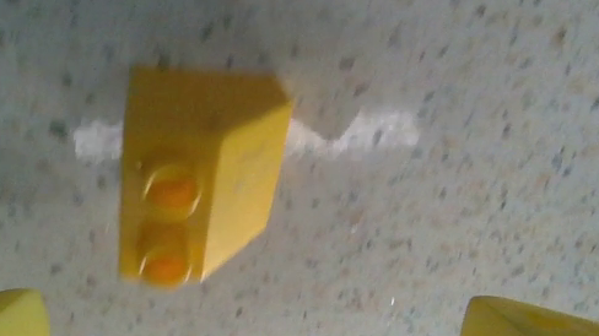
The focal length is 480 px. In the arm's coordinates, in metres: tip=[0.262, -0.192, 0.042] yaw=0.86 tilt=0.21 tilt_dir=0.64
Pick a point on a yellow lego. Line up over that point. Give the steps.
Yellow lego: at (198, 182)
Going straight down, the gripper lands at: (228, 217)
Gap right in the picture ≈ -0.009 m
Gap up in the picture ≈ 0.033 m
Picture right, in the arm's axes = (cos(yaw), sin(yaw)) = (cos(0.86), sin(0.86)) = (0.652, 0.758)
Picture up, in the arm's axes = (-sin(yaw), cos(yaw)) = (-0.758, 0.652)
Move = gap right * picture right + gap up * picture up = -0.009 * (0.652, 0.758) + 0.033 * (-0.758, 0.652) = (-0.031, 0.015) m
Target = tip + move = (0.262, -0.192) + (-0.031, 0.015) = (0.231, -0.177) m
Length of the move = sqrt((-0.031)^2 + 0.015^2) = 0.034 m
Lined up before moving (within 0.02 m)? 0.034 >= 0.02, so no
